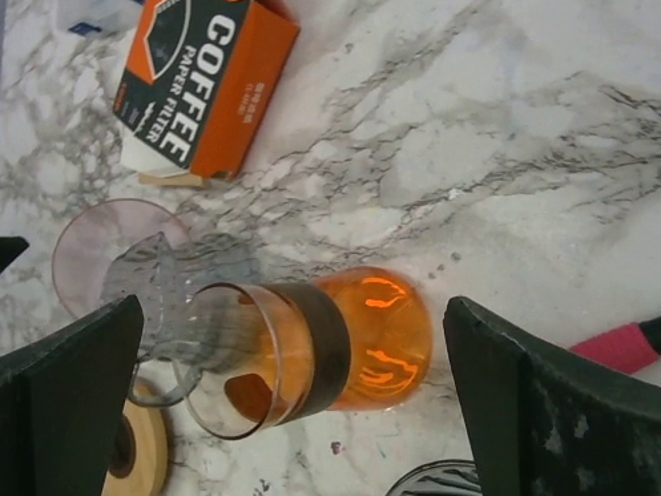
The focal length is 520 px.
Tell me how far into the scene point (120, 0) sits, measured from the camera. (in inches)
I'd estimate 18.7 inches.
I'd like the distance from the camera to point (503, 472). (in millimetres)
Approximately 106 millimetres.
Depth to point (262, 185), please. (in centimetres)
The depth is 40.9 centimetres.
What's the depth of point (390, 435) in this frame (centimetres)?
Around 33.1 centimetres.
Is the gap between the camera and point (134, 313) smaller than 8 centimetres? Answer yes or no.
no
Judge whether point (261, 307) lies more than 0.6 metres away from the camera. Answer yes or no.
no
